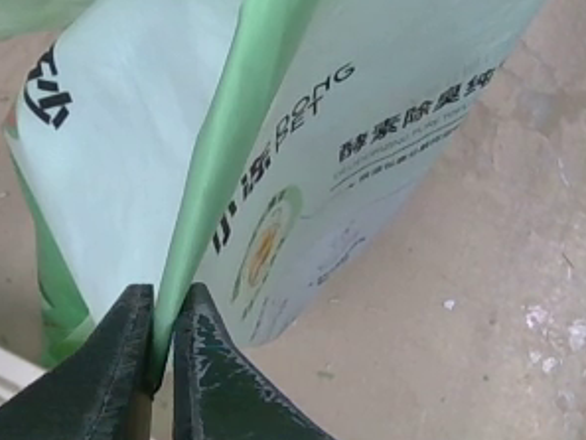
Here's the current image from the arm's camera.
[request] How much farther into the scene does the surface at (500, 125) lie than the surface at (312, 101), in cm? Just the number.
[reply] 23.2
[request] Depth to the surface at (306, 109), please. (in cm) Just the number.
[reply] 21.9
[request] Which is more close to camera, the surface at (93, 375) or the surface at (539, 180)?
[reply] surface at (93, 375)
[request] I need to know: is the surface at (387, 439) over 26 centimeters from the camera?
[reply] yes
